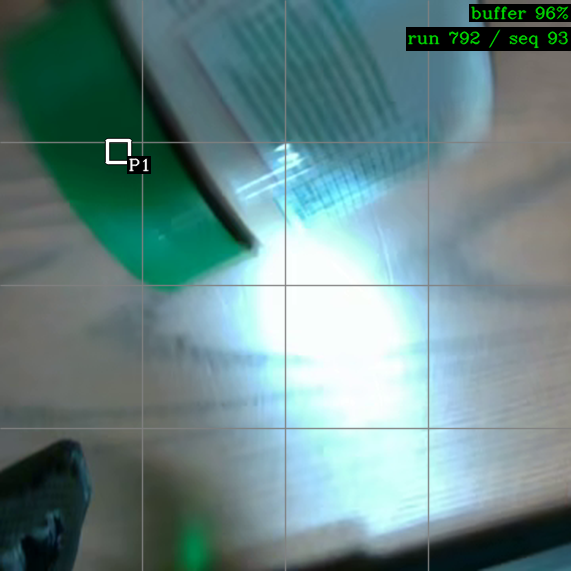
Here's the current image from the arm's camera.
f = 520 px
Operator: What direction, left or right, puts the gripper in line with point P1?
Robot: left
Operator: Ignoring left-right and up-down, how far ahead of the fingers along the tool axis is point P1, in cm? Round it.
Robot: 2
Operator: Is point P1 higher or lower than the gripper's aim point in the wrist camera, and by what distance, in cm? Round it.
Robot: up: 5
